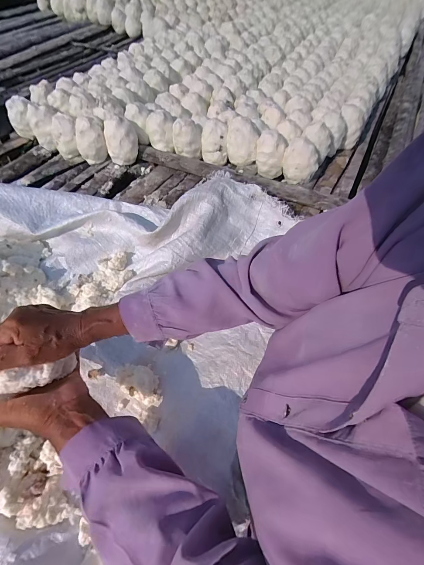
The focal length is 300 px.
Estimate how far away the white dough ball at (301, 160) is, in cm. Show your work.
Edge pixels: (301, 136), (301, 184)
Actual span ≈ 12.1 cm
Span in pixels = 184 − 136 = 48 px
Depth = focal length × actual span ÷ span in pixels = 300 × 12.1 ÷ 48 = 75.6 cm
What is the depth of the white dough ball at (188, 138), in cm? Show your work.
Edge pixels: (187, 118), (187, 157)
Actual span ≈ 10.7 cm
Span in pixels = 157 − 118 = 39 px
Depth = focal length × actual span ÷ span in pixels = 300 × 10.7 ÷ 39 = 82.3 cm
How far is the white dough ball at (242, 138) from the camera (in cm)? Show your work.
Edge pixels: (245, 117), (239, 167)
Actual span ≈ 13.5 cm
Span in pixels = √((245 − 239)² + (167 − 117)²) = 50 px
Depth = focal length × actual span ÷ span in pixels = 300 × 13.5 ÷ 50 = 81.0 cm
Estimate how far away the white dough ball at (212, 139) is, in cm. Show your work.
Edge pixels: (215, 118), (215, 165)
Actual span ≈ 12.9 cm
Span in pixels = 165 − 118 = 47 px
Depth = focal length × actual span ÷ span in pixels = 300 × 12.9 ÷ 47 = 82.3 cm
